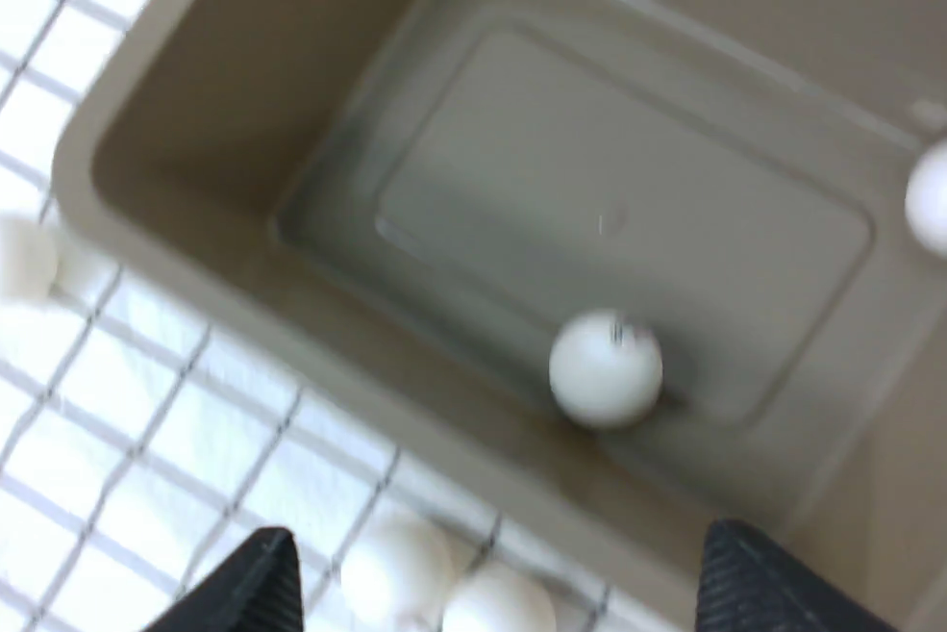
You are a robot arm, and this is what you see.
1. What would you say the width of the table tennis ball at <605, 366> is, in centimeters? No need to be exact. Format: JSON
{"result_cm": 4}
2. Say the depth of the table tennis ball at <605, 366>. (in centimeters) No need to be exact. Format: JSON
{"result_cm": 30}
